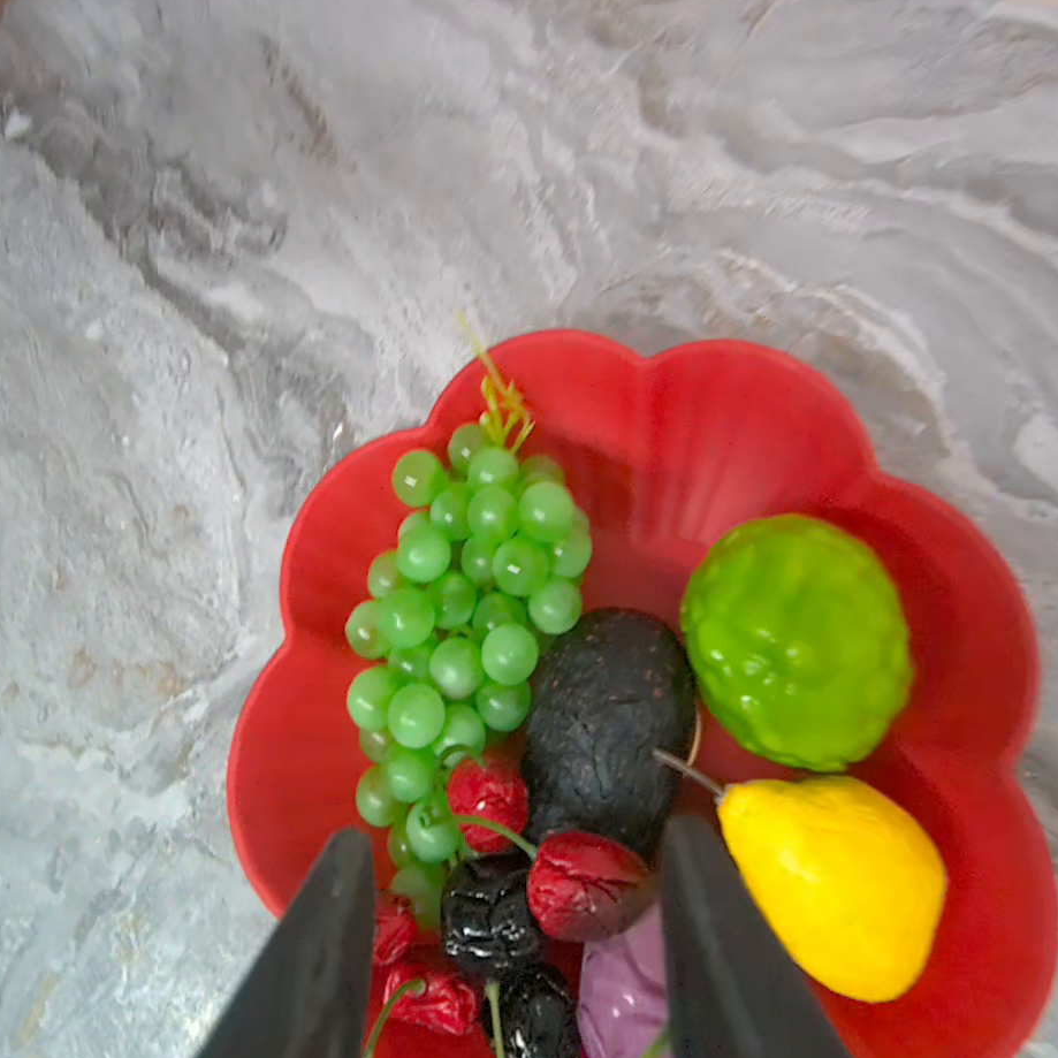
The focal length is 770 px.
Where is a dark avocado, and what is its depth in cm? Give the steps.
Pixel: (613, 689)
Edge pixels: (528, 718), (690, 741)
Size in pixels = sqrt((690 - 528)**2 + (741 - 718)**2) = 164 px
Physical size ~ 5.0 cm
Distance = focal length * physical size / size in pixels = 770 * 5.0 / 164 = 23.5 cm
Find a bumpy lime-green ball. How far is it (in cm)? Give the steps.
Pixel: (789, 617)
Edge pixels: (698, 678), (902, 610)
Size in pixels = sqrt((902 - 698)**2 + (678 - 610)**2) = 215 px
Physical size ~ 6.1 cm
Distance = focal length * physical size / size in pixels = 770 * 6.1 / 215 = 21.8 cm
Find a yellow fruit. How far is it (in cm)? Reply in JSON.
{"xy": [843, 866], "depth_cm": 20.8}
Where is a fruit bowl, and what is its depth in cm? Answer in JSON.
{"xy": [713, 434], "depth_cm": 29.2}
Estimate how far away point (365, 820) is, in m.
0.263
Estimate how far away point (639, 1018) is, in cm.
20.1
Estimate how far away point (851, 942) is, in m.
0.203
